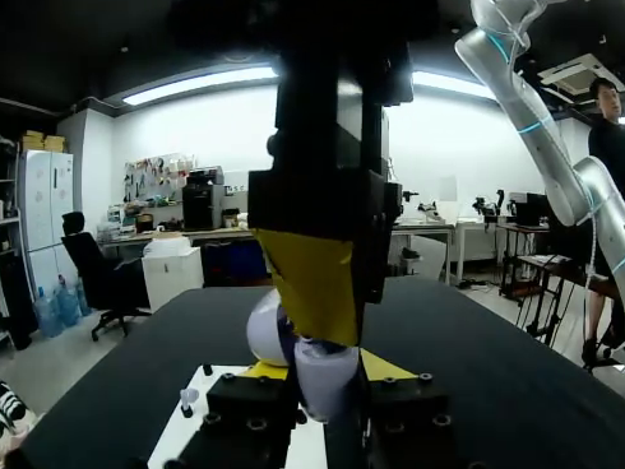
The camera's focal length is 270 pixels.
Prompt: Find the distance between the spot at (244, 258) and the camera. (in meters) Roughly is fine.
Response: 2.8 metres.

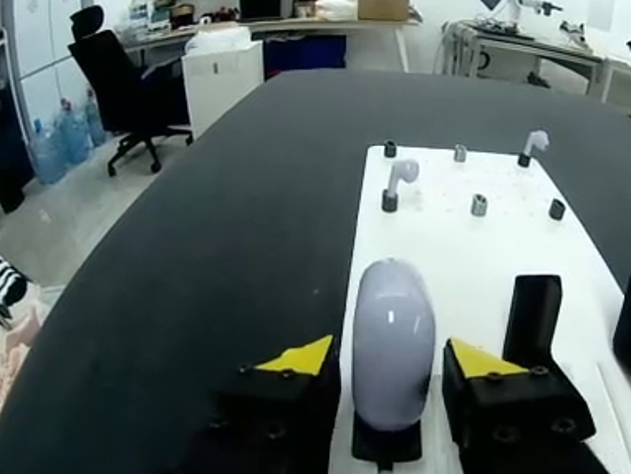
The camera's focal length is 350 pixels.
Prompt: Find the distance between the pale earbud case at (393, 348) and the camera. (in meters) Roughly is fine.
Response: 0.1 metres.

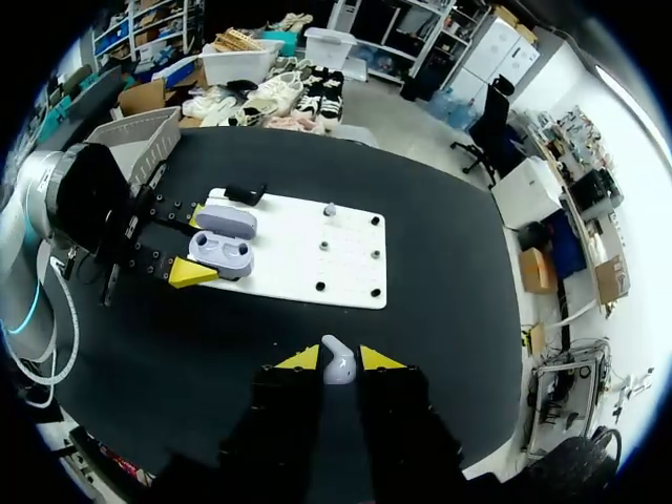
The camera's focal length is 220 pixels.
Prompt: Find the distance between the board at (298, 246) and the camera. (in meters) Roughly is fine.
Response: 0.3 metres.

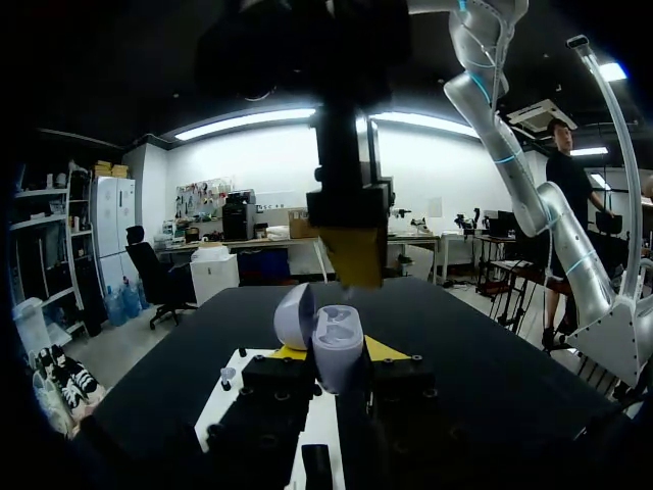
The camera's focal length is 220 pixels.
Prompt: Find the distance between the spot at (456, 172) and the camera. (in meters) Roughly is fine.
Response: 3.1 metres.

